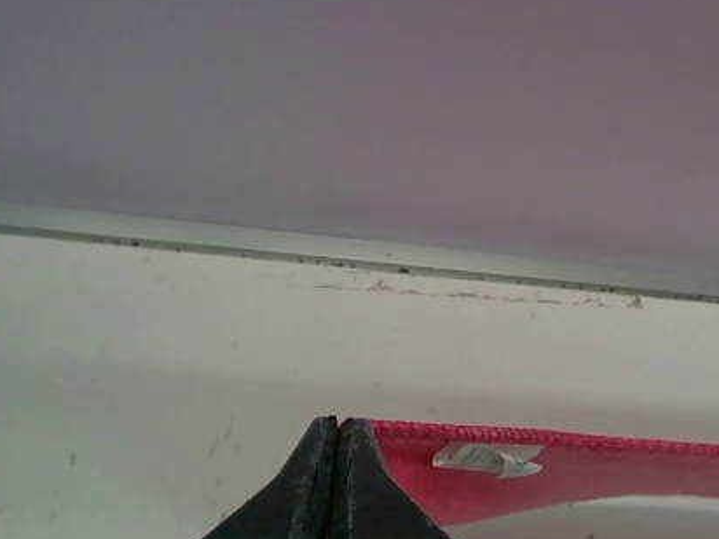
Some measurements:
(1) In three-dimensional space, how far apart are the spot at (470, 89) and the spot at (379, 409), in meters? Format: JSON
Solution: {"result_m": 0.225}
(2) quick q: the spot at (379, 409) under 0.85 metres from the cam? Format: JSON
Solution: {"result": true}
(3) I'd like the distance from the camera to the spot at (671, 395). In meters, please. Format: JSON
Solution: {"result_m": 0.544}
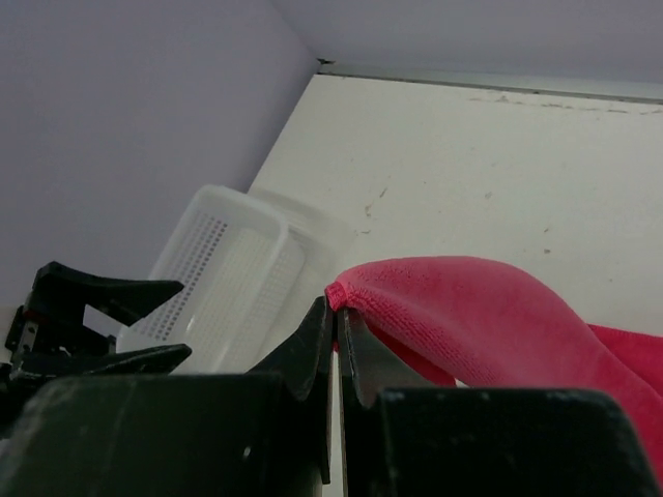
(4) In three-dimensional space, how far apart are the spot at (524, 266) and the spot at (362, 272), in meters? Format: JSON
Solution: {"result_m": 0.399}
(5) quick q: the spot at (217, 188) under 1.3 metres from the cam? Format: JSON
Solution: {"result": true}
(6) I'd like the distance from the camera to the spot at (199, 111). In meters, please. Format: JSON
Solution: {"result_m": 0.749}
